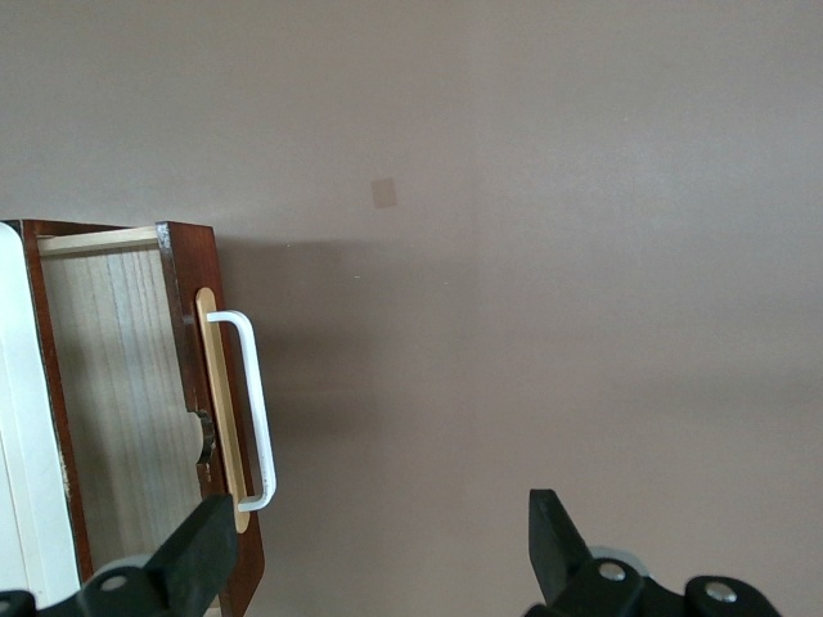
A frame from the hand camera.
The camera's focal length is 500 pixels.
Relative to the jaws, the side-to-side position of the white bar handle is 4.9 in left.
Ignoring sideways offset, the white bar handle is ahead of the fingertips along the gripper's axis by 9.5 in.
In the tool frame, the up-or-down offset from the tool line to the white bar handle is 5.9 in down.
